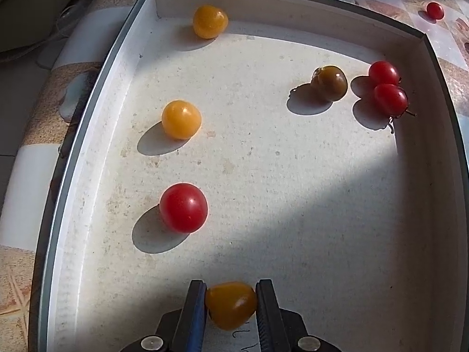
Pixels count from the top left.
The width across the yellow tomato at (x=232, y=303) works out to 0.8 inches.
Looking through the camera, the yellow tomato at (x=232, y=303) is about 4.4 inches away.
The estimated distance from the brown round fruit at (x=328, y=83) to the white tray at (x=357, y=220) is 3.1 inches.
